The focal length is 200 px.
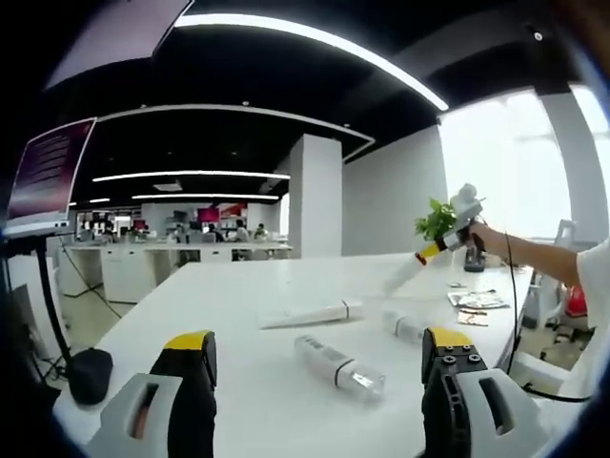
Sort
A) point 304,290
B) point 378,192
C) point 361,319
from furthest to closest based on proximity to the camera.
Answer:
1. point 378,192
2. point 304,290
3. point 361,319

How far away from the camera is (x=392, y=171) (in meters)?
2.885

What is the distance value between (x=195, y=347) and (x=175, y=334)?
0.844ft

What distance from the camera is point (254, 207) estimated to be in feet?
16.234

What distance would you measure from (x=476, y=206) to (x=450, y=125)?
2.579 metres

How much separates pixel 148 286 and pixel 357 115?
3809 mm

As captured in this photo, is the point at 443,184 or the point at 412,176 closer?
the point at 443,184

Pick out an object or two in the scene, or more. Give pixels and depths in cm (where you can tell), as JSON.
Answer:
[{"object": "counter", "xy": [223, 381], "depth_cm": 16.8}, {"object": "small bottle", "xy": [405, 326], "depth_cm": 26.8}, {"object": "long white tube", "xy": [312, 314], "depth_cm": 34.8}, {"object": "clear bottle", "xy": [339, 365]}, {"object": "green plant", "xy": [438, 219], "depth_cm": 98.8}]

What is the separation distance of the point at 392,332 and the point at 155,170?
531.6 cm

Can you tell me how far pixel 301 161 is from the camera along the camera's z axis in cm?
314.3

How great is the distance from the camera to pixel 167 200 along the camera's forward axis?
4.321 metres

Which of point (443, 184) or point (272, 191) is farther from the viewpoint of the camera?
point (272, 191)

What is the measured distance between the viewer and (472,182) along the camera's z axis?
5.868ft

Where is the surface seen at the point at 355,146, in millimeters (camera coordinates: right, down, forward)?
(768, -1737, 3413)

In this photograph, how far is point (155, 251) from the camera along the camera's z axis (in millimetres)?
2181

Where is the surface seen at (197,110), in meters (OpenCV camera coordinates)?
(-1.779, -1.974, 2.210)

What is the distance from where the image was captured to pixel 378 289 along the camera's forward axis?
54.8 cm

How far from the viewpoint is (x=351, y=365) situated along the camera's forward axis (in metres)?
0.174
